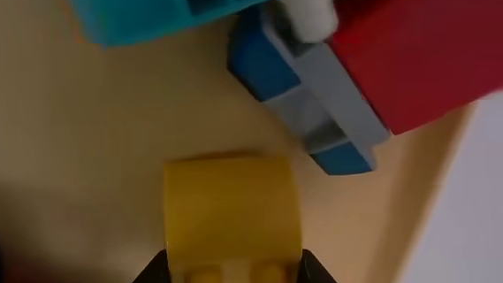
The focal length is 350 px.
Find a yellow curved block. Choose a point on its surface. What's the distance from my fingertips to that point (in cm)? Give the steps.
Where the fingertips would meet: at (229, 270), depth: about 9.5 cm
Yellow curved block: at (234, 208), depth: about 8.3 cm
Forward = object depth - fingertip depth = 8.3 - 9.5 = -1.2 cm
Right of the fingertips: about 0.1 cm
Down from the fingertips: about -1.9 cm
Total distance = sqrt(forward^2 + right^2 + down^2) = sqrt((-1.2)^2 + 0.1^2 + (-1.9)^2) = 2.2 cm
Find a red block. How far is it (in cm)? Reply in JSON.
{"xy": [431, 26], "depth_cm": 6.5}
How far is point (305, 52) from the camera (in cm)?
6.9
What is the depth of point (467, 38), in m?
0.07
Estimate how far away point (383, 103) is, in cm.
7.7
